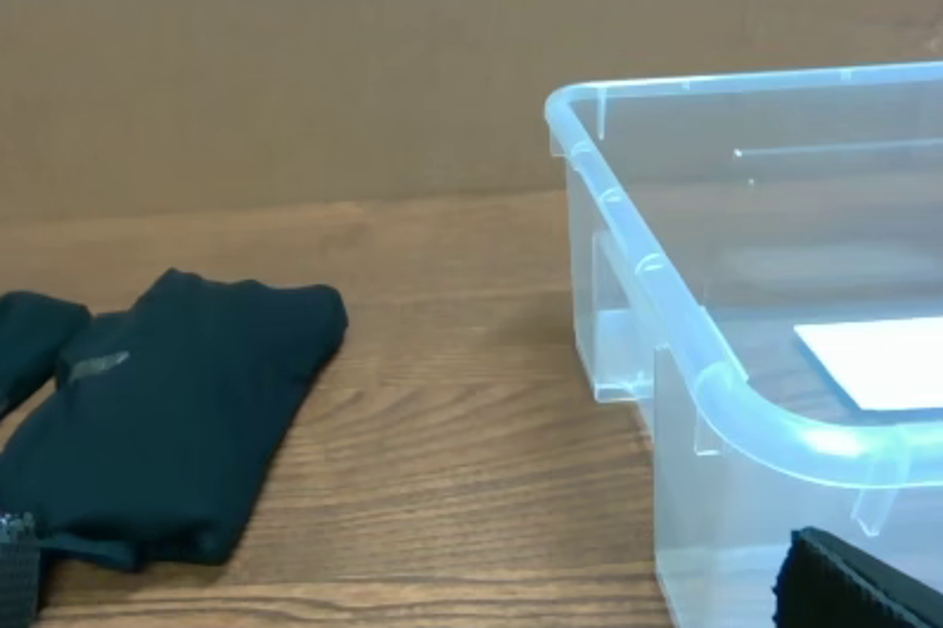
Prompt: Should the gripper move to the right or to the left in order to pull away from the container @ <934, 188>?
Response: left

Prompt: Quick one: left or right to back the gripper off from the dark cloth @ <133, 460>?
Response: right

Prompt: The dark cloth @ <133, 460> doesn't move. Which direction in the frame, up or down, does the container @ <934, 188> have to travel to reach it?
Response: down

